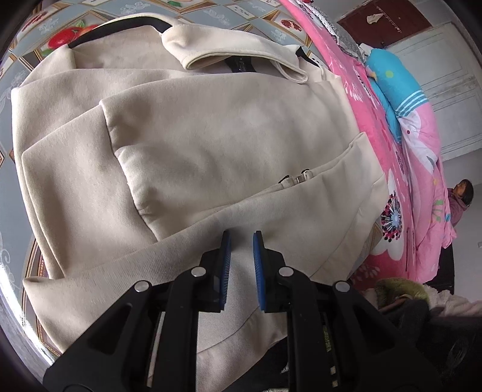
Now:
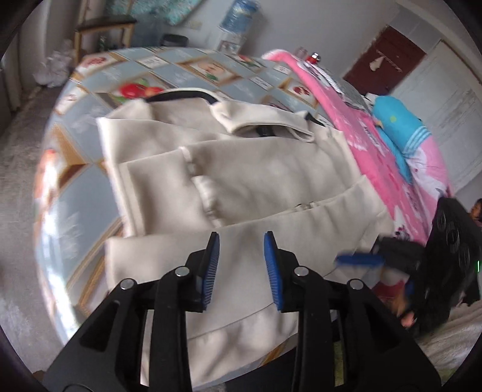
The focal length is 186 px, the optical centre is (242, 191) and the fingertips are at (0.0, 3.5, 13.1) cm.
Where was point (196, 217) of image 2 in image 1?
[122, 221]
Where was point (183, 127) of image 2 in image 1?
[115, 69]
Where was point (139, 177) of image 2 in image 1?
[42, 169]
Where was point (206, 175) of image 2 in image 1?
[138, 142]
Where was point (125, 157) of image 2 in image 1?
[30, 139]
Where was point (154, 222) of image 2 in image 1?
[68, 240]
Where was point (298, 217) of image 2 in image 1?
[287, 196]
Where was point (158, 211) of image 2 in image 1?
[70, 221]
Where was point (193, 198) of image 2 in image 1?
[116, 190]
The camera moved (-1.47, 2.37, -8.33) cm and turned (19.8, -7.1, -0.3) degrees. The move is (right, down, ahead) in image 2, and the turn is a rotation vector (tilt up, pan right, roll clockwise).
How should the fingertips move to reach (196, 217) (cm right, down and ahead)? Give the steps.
In image 1: (122, 221)
Lens distortion: significant, but it mostly cancels in the depth
Without the rotation = (122, 221) rotated by (-19.8, 7.1, 0.3) degrees = (140, 288)
Shift in y = 288 - 217 = 71 px
Pixels from centre = 288 - 191 = 97 px
Depth = (focal length × move down - pixels from centre × move ahead) / shift = (186 × 2.37 - 97 × (-8.33)) / 71 = (440.82 - (-808.01)) / 71 = 1248.83 / 71 = 17.6 cm
Right of the camera ≈ -4.5 cm
Down from the camera ≈ 2.5 cm
Offset = (right, down, depth) - fingertips = (-4.5, 2.5, 17.6) - (0.0, 3.5, 13.1) = (-4.5, -1.0, 4.5) cm
If I closed now, would that point be between the fingertips? no
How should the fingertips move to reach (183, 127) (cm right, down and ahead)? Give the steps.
In image 1: (115, 69)
Lens distortion: too large to triangulate
Depth by eye ≈ 22.5 cm
Right of the camera ≈ -7.8 cm
Down from the camera ≈ -8.5 cm
Offset = (right, down, depth) - fingertips = (-7.8, -8.5, 22.5) - (0.0, 3.5, 13.1) = (-7.8, -12.0, 9.4) cm
If I closed now, would that point be between the fingertips? no
